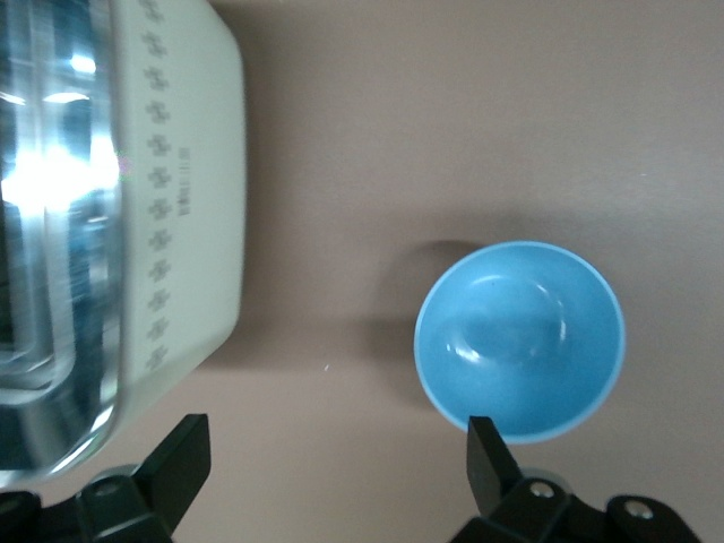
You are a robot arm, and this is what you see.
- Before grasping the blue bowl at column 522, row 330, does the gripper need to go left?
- No.
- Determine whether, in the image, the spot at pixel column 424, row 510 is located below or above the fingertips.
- The spot at pixel column 424, row 510 appears below the fingertips in the image.
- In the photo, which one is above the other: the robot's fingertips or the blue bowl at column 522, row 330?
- The blue bowl at column 522, row 330 appears above the robot's fingertips in the photo.
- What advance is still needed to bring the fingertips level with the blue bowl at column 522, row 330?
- Looks like 165 mm.
